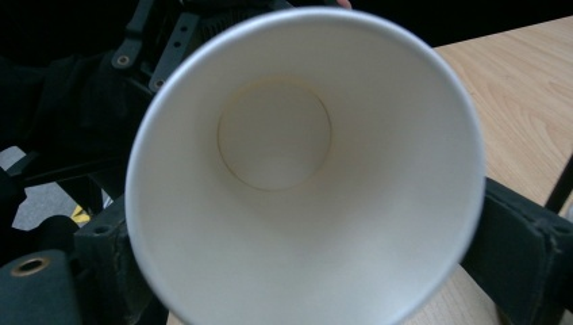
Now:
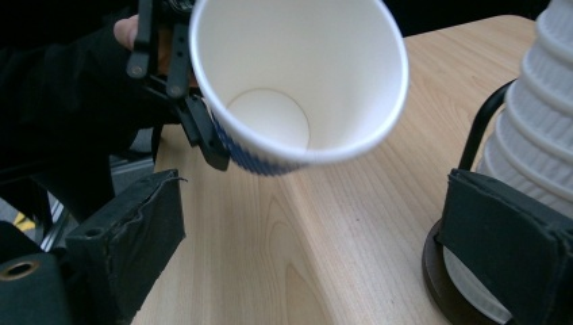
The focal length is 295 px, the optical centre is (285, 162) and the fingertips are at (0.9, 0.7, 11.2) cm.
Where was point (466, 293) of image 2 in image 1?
out of view
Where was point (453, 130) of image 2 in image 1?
[527, 143]
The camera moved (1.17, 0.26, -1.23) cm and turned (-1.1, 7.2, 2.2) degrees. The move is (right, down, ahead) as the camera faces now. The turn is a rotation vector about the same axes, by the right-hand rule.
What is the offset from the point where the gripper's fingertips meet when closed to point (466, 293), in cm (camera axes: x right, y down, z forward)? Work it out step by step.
Match in image 1: out of view, so can't triangulate
Estimated depth ≈ 17.4 cm
Right of the camera = (x - centre x) * depth / focal length = (466 - 285) * 17.4 / 295 = 10.7 cm
Down from the camera = (y - centre y) * depth / focal length = (293 - 162) * 17.4 / 295 = 7.7 cm
From the fingertips = (right, down, depth) - fingertips = (10.7, 7.7, 17.4) - (0.9, 0.7, 11.2) = (9.8, 7.0, 6.2) cm
Between the fingers? no
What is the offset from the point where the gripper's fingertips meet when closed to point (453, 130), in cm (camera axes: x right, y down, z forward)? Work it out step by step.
Match in image 1: (527, 143)
Lens distortion: small, but there's too little parallax to triangulate reliably
Estimated depth ≈ 31.0 cm
Right of the camera ≈ 17.8 cm
Down from the camera ≈ -3.3 cm
From the fingertips = (right, down, depth) - fingertips = (17.8, -3.3, 31.0) - (0.9, 0.7, 11.2) = (16.9, -4.0, 19.8) cm
Between the fingers? no
